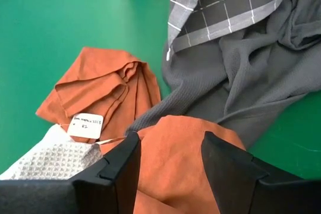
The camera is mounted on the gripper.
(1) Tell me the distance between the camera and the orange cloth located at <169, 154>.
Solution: About 7.4 inches.
